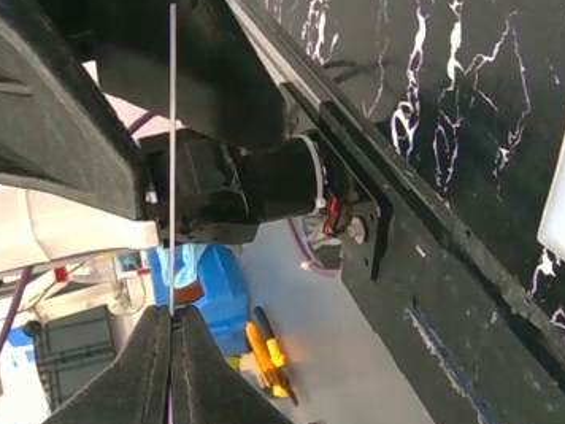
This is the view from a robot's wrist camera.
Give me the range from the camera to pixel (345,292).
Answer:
Its depth is about 57.8 cm.
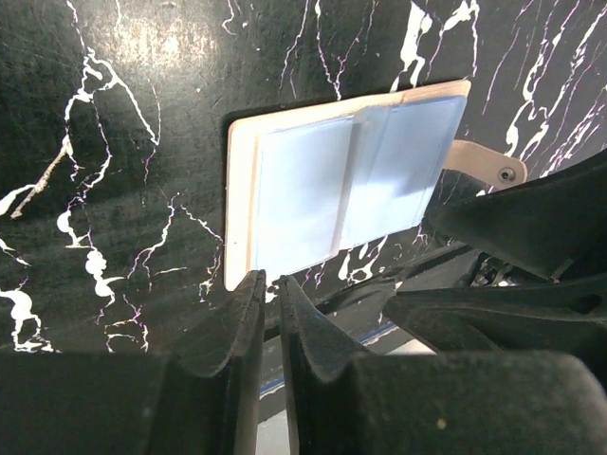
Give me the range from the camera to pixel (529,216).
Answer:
Its depth is about 22.8 cm.
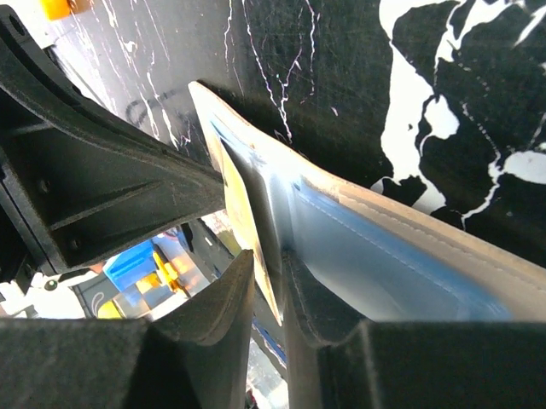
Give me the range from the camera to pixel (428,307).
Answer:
Its depth is about 8.8 cm.
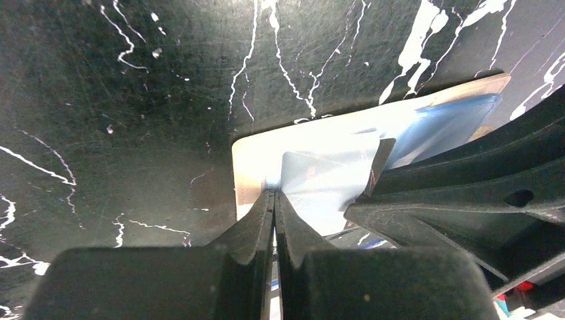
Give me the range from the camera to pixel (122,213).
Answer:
Its depth is about 11.9 cm.
